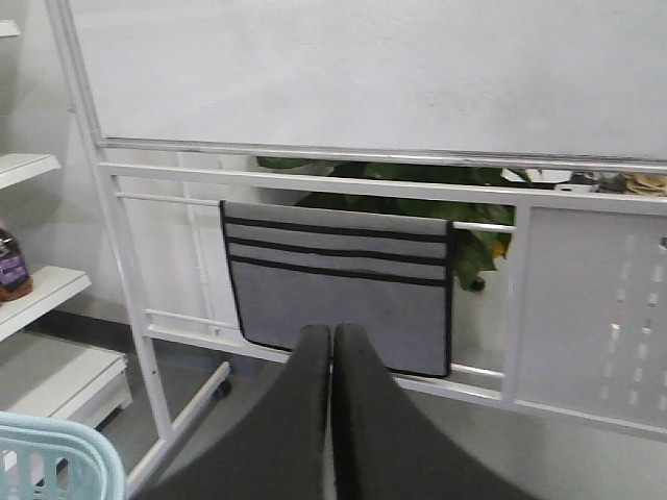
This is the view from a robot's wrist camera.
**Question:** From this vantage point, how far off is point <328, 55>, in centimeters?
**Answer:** Somewhere near 72.5 centimeters.

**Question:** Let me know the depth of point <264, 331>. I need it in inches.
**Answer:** I'd estimate 37.7 inches.

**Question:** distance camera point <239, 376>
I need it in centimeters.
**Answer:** Somewhere near 150.4 centimeters.

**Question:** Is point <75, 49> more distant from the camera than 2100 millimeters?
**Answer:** No.

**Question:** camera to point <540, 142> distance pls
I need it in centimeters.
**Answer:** Somewhere near 66.9 centimeters.

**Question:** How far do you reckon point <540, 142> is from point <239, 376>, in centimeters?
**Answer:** About 113.1 centimeters apart.

